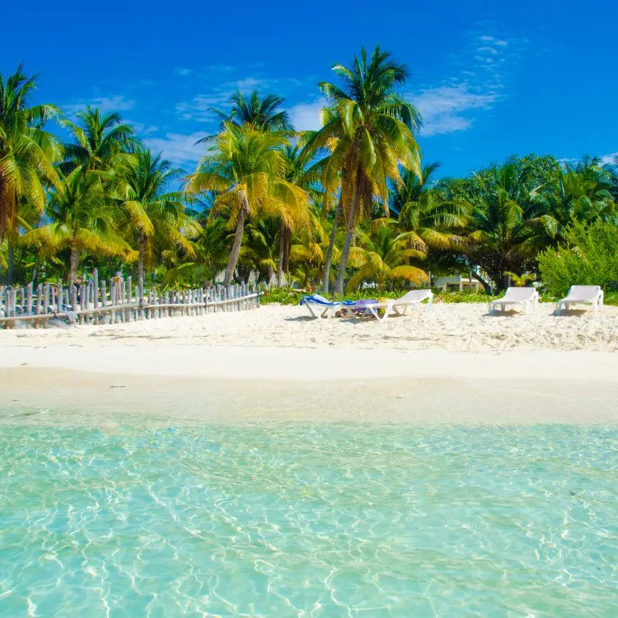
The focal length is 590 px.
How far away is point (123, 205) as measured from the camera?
89.8ft

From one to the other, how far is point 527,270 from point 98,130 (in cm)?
2592

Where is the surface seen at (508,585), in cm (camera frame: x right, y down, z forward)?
(98, 137, 291)

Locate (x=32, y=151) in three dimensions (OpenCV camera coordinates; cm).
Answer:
(-877, -499, 1870)

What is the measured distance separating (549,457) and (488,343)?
6534 mm

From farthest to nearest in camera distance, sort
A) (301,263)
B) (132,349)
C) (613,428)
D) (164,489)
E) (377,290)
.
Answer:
(301,263), (377,290), (132,349), (613,428), (164,489)

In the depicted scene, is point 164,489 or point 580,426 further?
point 580,426

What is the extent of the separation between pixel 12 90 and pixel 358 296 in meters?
13.6

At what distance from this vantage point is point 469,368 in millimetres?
8961

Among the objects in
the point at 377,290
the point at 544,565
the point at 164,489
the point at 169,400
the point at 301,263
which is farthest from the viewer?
the point at 301,263

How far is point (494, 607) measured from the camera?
273 cm

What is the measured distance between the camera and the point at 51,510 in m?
3.78

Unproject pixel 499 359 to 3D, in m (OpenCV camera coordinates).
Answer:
(3.12, 0.82, 9.62)

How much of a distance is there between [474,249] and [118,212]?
19.8 m

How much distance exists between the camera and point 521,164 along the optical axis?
44312mm

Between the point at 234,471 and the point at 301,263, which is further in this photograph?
the point at 301,263

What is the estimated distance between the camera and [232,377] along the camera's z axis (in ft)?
28.1

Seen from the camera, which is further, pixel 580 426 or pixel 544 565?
pixel 580 426

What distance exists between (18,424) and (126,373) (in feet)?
10.2

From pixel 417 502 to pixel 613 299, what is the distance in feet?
49.2

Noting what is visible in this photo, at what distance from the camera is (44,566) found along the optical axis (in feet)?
10.2

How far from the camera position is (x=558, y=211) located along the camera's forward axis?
3108 cm

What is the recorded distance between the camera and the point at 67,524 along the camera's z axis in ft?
11.8
